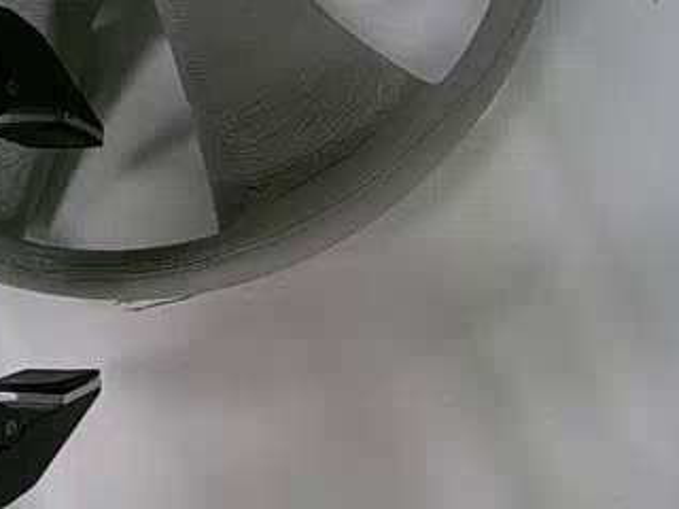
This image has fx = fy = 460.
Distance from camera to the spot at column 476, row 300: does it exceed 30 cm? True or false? False
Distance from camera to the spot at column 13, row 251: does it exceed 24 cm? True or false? False
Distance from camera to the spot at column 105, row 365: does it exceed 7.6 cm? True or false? True
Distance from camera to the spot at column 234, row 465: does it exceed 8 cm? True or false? True
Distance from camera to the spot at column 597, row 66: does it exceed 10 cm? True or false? True
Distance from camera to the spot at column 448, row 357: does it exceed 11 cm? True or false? True
